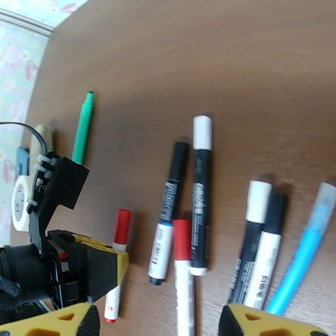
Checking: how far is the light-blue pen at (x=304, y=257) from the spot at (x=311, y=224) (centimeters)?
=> 2.5 centimeters
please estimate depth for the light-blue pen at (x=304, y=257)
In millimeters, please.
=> 164 millimeters
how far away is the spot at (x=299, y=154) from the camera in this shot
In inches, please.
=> 7.5 inches
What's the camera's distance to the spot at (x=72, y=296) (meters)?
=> 0.200 meters
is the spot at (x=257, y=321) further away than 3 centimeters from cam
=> Yes
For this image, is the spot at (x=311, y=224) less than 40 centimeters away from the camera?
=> Yes
